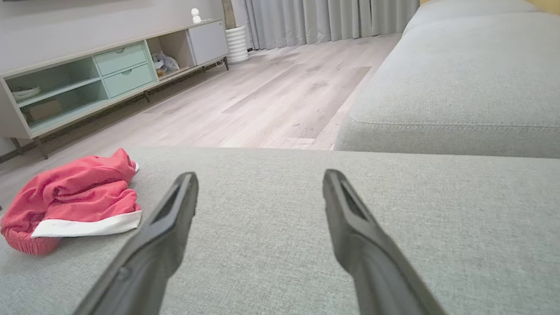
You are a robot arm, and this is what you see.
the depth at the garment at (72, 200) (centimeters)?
32.8 cm

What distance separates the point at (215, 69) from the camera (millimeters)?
3223 mm

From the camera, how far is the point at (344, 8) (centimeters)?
336.7 cm

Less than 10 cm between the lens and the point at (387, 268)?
Yes

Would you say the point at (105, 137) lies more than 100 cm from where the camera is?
Yes

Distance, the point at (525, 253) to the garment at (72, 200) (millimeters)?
412 mm

